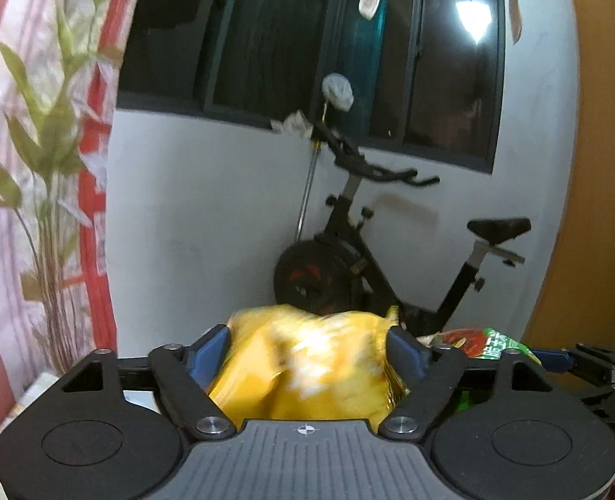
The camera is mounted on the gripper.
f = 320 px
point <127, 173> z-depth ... 0.88 meters.
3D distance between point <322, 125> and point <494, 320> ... 1.09 meters.
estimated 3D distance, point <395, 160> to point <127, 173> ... 1.15 meters.
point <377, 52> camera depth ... 1.60 meters.
